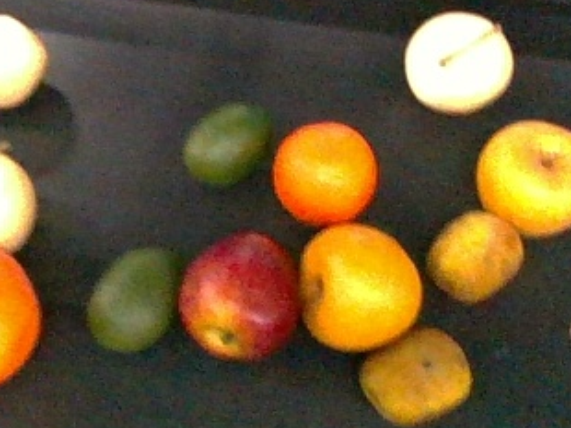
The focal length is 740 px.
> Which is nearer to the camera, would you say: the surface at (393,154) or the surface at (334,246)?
the surface at (334,246)
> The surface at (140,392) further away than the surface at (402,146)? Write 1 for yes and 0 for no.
0
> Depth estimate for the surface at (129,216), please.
0.591 metres
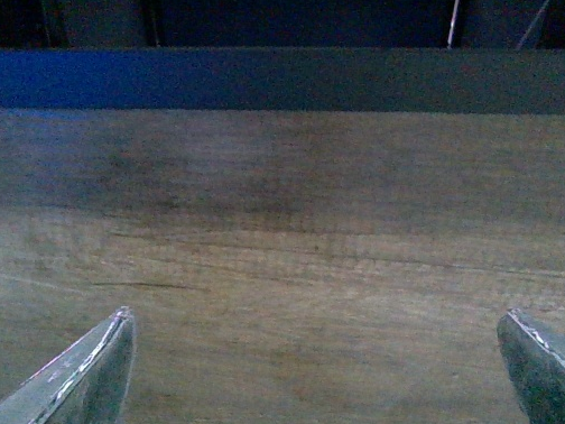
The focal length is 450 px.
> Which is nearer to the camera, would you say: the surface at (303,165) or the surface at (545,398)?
the surface at (545,398)
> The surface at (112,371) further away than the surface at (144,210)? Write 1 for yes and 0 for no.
0
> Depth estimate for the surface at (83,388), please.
0.076 metres
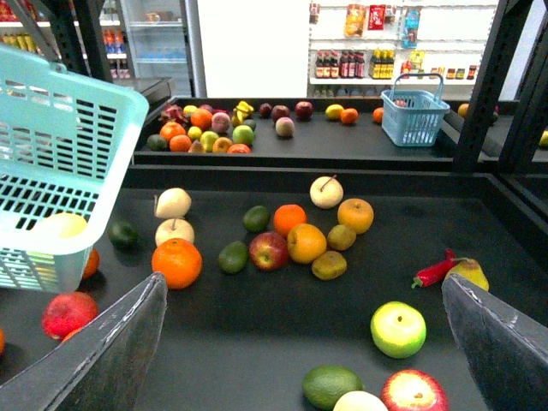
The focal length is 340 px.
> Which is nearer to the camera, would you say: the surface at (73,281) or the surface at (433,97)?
the surface at (73,281)
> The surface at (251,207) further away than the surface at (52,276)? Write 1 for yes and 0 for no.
1
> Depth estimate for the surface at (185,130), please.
1.500 metres
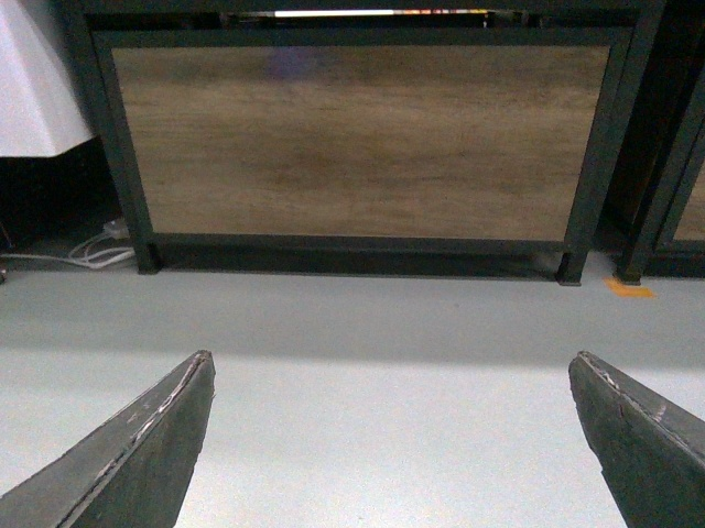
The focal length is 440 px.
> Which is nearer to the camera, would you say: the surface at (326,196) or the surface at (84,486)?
the surface at (84,486)
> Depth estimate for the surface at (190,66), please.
0.849 metres
